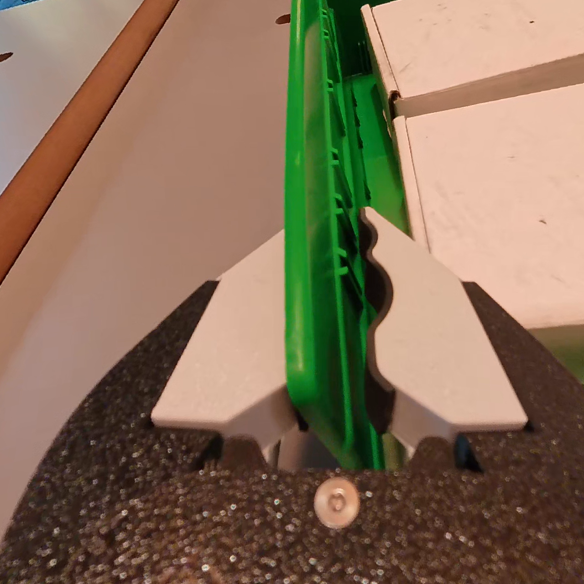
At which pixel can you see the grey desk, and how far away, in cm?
[128, 240], 26.2 cm

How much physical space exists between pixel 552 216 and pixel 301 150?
0.092 meters

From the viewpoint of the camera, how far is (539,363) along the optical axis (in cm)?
7.0

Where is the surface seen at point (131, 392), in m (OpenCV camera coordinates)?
(-0.029, 0.018, 0.076)

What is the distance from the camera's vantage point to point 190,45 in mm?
386

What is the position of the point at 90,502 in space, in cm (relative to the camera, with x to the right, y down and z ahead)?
(-2.8, 3.0, 6.2)

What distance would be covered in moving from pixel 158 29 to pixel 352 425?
1.697 ft

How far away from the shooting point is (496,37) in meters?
0.164

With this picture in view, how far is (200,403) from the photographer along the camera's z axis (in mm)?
72

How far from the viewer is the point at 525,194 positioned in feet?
0.406

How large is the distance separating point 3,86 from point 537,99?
0.495 metres

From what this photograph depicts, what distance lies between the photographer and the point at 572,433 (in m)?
0.060

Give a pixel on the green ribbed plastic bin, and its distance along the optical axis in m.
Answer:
(308, 144), 0.108 m

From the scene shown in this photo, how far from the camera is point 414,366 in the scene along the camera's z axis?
0.239 ft

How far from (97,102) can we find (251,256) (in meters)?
0.345

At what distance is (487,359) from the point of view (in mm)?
72
